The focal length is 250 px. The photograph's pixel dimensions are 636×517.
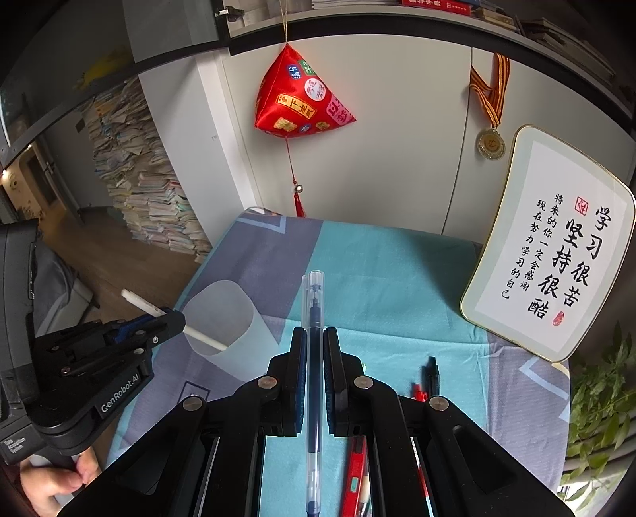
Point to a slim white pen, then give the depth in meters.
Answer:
[142,305], 0.150 meters

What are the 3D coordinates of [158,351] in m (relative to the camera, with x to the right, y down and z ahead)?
(-0.223, 0.112, 0.280)

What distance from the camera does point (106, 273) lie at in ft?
3.990

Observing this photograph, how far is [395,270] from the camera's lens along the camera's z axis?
32.7cm

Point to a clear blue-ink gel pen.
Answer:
(314,357)

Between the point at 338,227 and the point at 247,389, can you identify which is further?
the point at 338,227

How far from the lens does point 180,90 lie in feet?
1.300

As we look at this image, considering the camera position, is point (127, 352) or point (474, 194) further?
point (474, 194)

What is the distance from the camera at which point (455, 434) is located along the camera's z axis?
54 millimetres

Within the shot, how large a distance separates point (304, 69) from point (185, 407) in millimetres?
481

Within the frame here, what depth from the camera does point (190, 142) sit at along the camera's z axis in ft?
1.719

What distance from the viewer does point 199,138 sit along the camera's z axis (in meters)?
0.509

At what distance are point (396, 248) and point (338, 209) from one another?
12.83 inches

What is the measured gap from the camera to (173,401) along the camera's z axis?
0.236m

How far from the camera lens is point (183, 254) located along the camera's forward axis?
1199 millimetres

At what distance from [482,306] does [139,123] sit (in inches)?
42.93

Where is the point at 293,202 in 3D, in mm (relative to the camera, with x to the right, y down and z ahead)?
(-66, -198, 680)

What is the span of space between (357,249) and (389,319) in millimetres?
124
